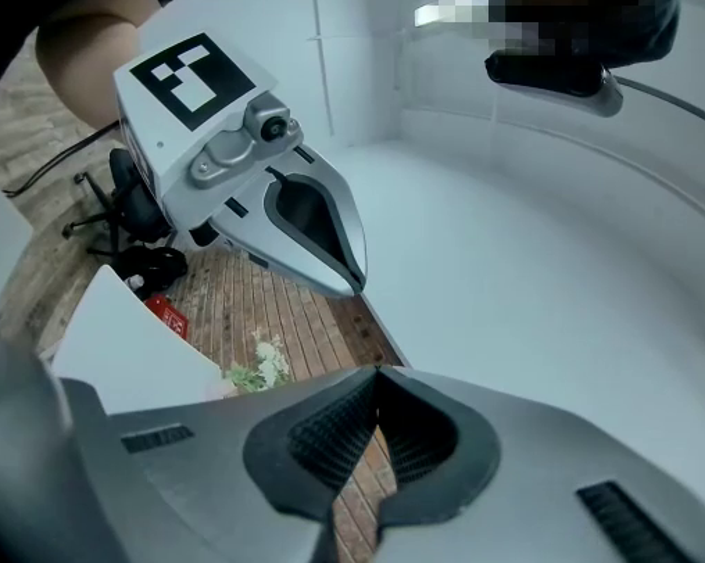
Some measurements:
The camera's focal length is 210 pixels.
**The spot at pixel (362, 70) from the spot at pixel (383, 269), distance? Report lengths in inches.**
Around 102.8 inches.

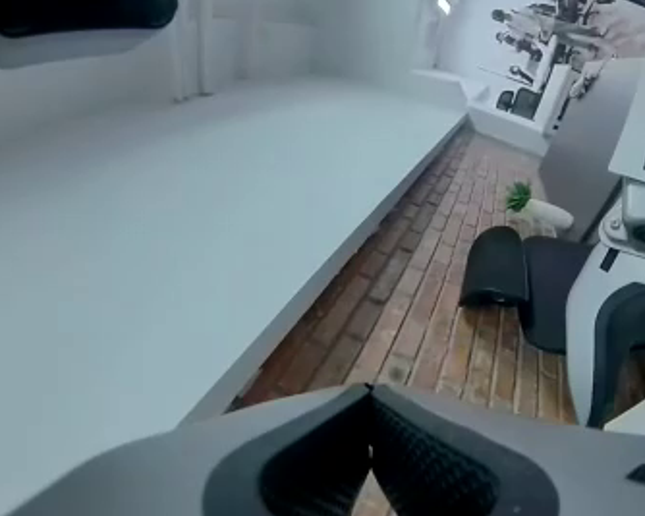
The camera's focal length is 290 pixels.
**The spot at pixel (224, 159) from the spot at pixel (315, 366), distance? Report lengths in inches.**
Around 27.8 inches.

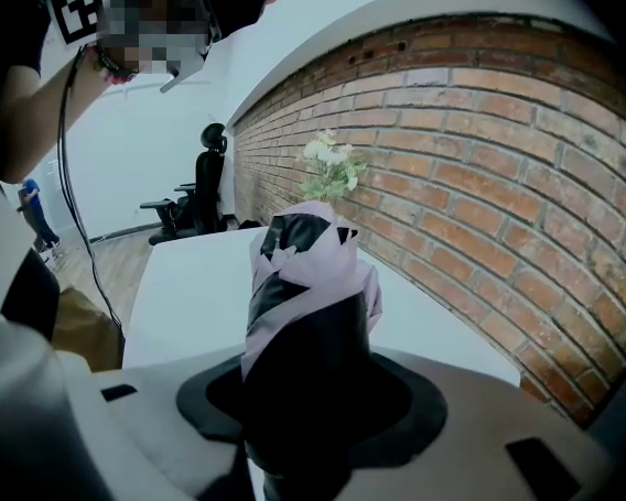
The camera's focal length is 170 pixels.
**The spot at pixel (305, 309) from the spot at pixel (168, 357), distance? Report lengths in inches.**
Around 9.5 inches.

